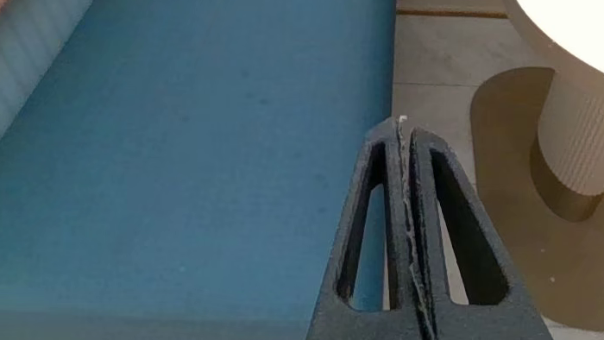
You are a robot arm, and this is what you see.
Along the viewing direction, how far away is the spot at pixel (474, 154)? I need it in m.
1.331 meters
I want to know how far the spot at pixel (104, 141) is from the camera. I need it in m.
0.762 meters
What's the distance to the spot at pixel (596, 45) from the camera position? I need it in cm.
35.7 centimeters
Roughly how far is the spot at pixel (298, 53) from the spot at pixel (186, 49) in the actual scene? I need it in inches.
6.9 inches
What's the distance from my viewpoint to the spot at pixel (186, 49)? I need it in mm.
876 millimeters
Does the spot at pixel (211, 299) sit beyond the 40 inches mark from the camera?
No
